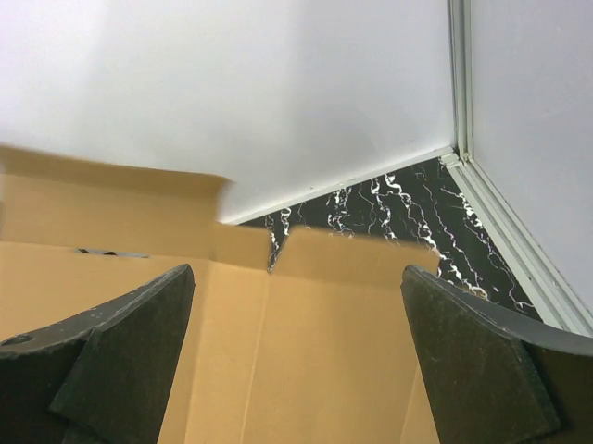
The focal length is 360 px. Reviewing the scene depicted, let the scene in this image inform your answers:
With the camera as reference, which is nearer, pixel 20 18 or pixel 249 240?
pixel 249 240

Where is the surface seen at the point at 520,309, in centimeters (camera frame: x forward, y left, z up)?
(55.0, -33.7, -12.8)

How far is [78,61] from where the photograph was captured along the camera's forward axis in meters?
0.625

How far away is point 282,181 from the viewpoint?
0.870 metres

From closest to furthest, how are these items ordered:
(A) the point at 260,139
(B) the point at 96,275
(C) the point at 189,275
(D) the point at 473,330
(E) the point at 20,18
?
1. (D) the point at 473,330
2. (C) the point at 189,275
3. (B) the point at 96,275
4. (E) the point at 20,18
5. (A) the point at 260,139

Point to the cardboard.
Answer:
(296, 343)

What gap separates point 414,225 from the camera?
72.0 centimetres

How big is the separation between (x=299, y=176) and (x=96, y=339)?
80.0 cm

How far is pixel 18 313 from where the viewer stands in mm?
294

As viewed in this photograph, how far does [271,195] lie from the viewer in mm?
897

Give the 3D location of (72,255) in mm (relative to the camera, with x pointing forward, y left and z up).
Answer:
(316, 200, -26)

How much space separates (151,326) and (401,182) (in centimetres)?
76.2

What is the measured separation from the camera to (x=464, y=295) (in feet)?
0.349

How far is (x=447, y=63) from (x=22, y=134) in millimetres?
849

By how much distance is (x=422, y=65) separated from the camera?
0.705 m

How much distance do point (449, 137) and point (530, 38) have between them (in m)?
0.372

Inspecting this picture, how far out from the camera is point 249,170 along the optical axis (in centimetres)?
83.4

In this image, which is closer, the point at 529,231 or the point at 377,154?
the point at 529,231
